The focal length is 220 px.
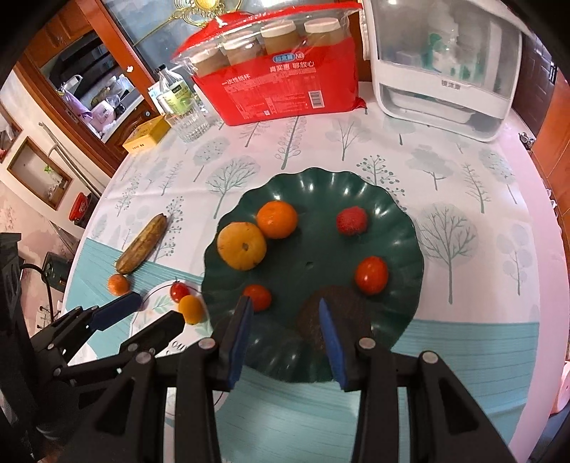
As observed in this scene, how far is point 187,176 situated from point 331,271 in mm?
329

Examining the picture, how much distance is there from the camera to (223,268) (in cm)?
25.0

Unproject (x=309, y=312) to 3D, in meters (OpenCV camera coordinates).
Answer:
(0.020, 0.056, 0.173)

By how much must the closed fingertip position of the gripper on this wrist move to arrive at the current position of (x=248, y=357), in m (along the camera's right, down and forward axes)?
(-0.039, 0.075, 0.065)

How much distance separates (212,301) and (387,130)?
364mm

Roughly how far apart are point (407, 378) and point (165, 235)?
1.225 feet

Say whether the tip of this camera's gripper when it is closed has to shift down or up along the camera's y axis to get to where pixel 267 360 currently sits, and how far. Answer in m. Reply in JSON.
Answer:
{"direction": "down", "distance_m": 0.076}

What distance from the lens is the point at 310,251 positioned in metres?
0.241

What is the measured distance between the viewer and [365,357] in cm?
7.1

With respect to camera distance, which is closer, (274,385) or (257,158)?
(274,385)

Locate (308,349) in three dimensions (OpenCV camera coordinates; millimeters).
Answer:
(22, 102, 193)

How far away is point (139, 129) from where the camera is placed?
531 mm

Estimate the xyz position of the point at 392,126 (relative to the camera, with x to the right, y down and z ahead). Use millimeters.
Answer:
(183, -203, 301)

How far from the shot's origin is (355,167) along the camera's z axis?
0.929 feet

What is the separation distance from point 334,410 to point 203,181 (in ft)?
1.275

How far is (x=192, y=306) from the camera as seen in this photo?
0.234m

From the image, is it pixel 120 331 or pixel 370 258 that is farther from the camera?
pixel 120 331

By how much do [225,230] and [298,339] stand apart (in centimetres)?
13.6

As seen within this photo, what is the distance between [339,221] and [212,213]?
192 millimetres

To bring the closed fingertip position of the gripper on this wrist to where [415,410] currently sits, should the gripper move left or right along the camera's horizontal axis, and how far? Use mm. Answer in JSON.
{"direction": "right", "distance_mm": 45}

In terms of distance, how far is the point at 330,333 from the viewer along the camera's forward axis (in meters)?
0.091

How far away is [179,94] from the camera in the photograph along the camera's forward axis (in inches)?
17.10

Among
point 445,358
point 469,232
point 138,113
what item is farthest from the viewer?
point 138,113

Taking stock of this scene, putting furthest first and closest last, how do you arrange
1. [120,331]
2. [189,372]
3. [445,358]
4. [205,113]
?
1. [205,113]
2. [120,331]
3. [445,358]
4. [189,372]

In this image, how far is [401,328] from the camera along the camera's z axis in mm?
166

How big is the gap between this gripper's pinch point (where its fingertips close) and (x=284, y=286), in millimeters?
104

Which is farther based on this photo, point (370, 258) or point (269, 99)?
point (269, 99)
